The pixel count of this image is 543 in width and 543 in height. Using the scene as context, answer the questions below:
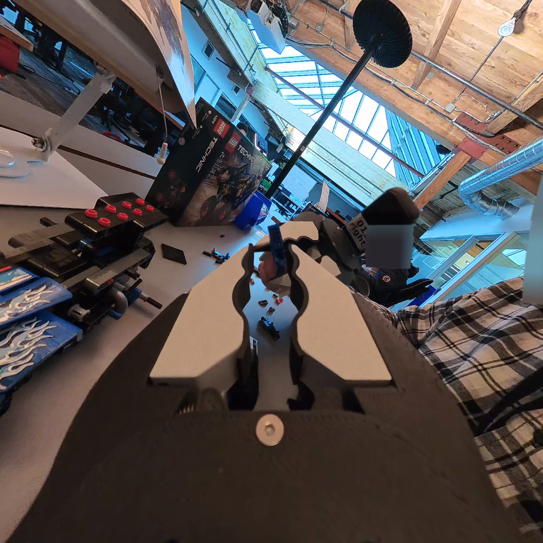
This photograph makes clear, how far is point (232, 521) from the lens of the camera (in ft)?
0.124

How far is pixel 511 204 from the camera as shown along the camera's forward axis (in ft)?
12.236

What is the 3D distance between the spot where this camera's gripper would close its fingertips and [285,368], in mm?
187

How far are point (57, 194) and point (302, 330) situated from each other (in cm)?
33.1

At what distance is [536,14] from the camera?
6.889ft

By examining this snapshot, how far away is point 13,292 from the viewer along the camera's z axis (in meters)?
0.094

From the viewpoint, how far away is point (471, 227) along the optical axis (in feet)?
15.203

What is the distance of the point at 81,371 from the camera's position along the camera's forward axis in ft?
0.471

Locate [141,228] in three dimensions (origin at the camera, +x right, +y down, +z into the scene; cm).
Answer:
(-8.8, -2.9, 15.4)

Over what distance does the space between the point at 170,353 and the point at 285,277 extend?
0.129m

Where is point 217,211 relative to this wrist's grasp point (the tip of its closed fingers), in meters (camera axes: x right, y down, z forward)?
(-0.117, -0.115, 0.344)

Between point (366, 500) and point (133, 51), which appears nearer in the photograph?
point (366, 500)

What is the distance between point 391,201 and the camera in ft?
0.782

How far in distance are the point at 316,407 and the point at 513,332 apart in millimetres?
325

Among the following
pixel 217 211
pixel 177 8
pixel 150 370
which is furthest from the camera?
pixel 217 211

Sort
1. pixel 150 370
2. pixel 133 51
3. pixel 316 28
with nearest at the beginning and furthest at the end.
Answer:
pixel 150 370 < pixel 133 51 < pixel 316 28

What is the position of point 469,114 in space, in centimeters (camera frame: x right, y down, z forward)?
(287.1, -227.7, 329.6)

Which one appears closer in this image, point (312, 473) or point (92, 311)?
point (312, 473)

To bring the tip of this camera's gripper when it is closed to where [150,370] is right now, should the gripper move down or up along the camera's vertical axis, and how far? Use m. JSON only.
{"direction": "down", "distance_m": 0.044}

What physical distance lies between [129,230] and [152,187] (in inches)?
10.81

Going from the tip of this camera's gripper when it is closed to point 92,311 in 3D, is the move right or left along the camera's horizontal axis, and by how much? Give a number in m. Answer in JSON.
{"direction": "left", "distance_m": 0.117}

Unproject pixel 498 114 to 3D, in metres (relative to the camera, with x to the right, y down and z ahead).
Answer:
(3.050, -2.110, 3.065)

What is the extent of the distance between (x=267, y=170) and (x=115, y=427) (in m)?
0.596

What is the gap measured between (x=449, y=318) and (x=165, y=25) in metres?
0.519

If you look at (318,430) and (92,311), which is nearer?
(318,430)

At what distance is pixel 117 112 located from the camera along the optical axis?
276.6cm

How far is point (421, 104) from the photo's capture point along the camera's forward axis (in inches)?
136.97
